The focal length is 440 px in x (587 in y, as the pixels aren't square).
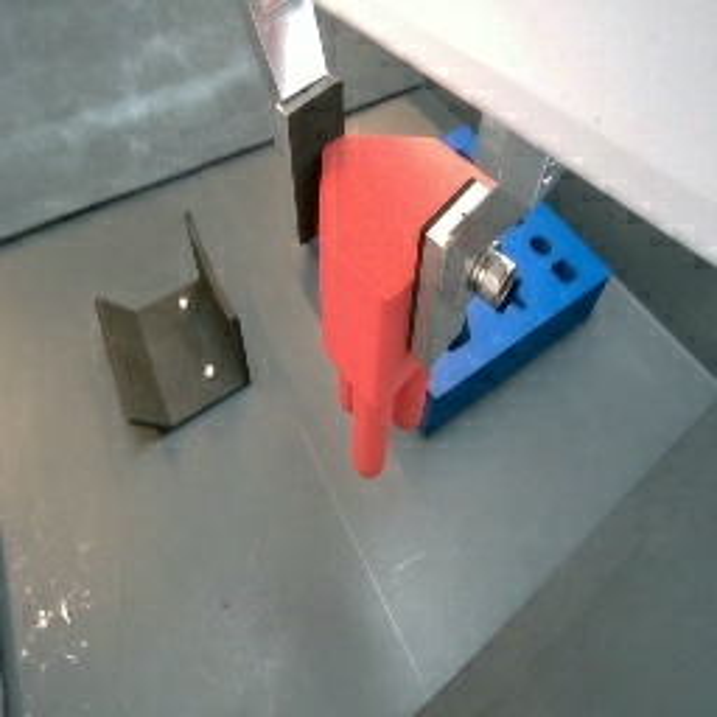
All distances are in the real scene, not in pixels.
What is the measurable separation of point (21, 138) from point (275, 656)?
20.26 inches

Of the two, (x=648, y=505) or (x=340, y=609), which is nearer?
(x=340, y=609)

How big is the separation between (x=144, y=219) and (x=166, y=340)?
159mm

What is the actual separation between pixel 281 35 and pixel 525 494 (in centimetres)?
34.7

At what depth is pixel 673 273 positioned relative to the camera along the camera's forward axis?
0.456m

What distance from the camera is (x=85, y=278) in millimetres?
478

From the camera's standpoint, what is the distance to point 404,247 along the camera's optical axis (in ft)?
0.399

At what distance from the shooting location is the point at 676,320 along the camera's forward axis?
46.3 centimetres

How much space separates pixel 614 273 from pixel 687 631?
33.5 centimetres

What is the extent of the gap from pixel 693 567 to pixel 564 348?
0.657 feet

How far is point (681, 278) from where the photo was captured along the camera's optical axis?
45.0 centimetres

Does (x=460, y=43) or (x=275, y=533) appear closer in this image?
(x=460, y=43)

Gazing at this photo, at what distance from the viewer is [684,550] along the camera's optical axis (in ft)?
1.004

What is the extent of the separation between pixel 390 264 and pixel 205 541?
0.295 metres

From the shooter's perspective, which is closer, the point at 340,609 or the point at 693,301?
the point at 340,609

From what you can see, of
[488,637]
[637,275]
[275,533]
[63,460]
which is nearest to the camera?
[488,637]

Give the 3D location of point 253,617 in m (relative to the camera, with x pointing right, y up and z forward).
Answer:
(-0.073, -0.146, 0.327)

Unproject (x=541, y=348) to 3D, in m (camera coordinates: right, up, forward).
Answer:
(0.196, 0.007, 0.447)

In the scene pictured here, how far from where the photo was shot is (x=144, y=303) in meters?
0.465

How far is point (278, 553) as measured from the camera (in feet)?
1.146

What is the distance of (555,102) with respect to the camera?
6.7 centimetres

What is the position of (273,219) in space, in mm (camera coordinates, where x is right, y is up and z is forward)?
(-95, 127, 534)

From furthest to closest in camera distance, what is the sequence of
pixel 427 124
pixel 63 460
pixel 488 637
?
pixel 427 124
pixel 63 460
pixel 488 637
